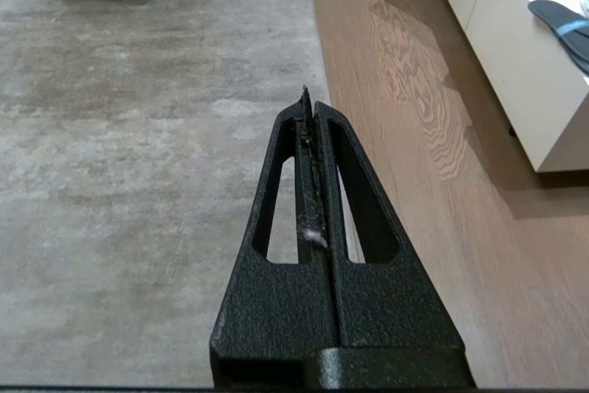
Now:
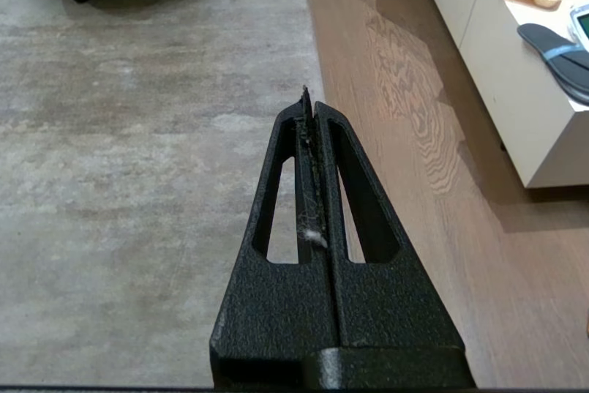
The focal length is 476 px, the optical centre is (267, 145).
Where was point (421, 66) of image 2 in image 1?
[426, 51]
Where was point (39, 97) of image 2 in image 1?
[33, 82]
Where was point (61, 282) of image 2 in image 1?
[53, 270]
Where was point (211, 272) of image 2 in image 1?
[208, 259]
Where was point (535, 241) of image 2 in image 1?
[546, 227]
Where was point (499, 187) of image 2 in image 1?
[508, 173]
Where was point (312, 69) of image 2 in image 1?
[314, 54]
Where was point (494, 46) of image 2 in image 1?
[502, 26]
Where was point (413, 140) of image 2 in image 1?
[418, 125]
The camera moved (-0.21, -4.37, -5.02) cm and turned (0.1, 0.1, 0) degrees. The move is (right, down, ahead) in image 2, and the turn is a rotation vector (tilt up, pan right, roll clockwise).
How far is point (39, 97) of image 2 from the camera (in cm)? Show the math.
Same point in image 1: (33, 82)
Lens distortion: small
Corrected for the turn = (33, 82) rotated by (-0.1, -0.1, 0) degrees = (32, 83)
Shift in y = 83 − 97 = -14 px
Pixels from centre = 83 − 145 = -62 px
Depth = (focal length × move down − pixels from centre × move ahead) ÷ shift = (476 × (-4.37) − (-62) × (-5.02)) ÷ (-14) = (-2080.12 − 311.24) ÷ (-14) = -2391.36 ÷ (-14) = 170.8 cm
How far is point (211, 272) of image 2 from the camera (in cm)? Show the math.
Same point in image 1: (208, 259)
Lens distortion: small
Corrected for the turn = (208, 259) rotated by (-0.1, -0.1, 0) degrees = (207, 260)
Shift in y = 260 − 272 = -12 px
Pixels from centre = 260 − 145 = 115 px
Depth = (focal length × move down − pixels from centre × move ahead) ÷ shift = (476 × (-4.37) − 115 × (-5.02)) ÷ (-12) = (-2080.12 − (-577.3)) ÷ (-12) = -1502.82 ÷ (-12) = 125.2 cm
